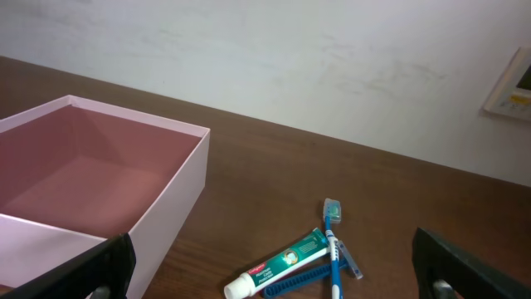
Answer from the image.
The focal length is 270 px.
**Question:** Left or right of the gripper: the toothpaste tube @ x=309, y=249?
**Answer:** Right

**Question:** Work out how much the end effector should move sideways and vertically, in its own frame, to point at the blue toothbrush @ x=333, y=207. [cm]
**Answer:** 9.6 centimetres to the right / 16.0 centimetres down

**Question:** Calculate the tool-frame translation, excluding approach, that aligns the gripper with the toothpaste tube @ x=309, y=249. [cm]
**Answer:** 5.1 centimetres to the right / 16.0 centimetres down

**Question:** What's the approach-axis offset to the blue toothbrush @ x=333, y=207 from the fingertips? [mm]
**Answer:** 238 millimetres

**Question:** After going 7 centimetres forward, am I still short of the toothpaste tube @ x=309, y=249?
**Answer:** Yes

